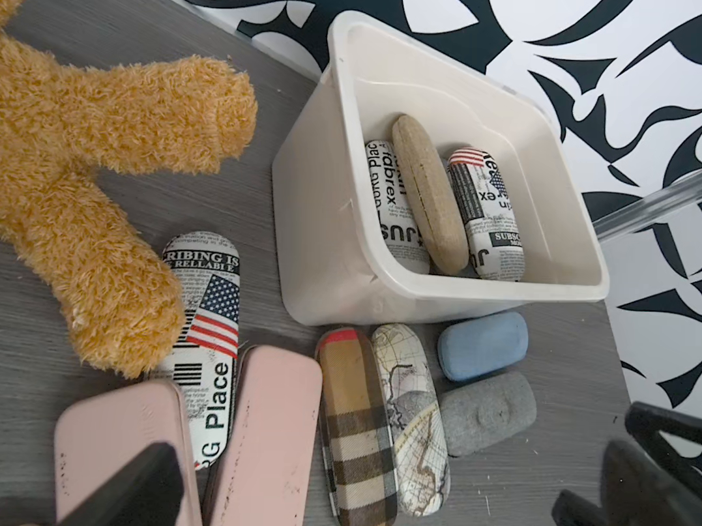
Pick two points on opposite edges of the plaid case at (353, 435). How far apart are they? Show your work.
True size: about 5.8 cm
Opposite edges: (322, 439), (389, 431)
Apparent size = sqrt((389 - 322)^2 + (439 - 431)^2) = 67 px
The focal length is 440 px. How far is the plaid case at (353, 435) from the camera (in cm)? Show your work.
Depth = focal length * true size / apparent size = 440 * 5.8 / 67 = 38.1 cm
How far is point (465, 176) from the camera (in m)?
0.477
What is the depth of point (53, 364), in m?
0.291
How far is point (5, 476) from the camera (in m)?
0.257
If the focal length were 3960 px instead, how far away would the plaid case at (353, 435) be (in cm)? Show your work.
Depth = focal length * true size / apparent size = 3960 * 5.8 / 67 = 342.8 cm
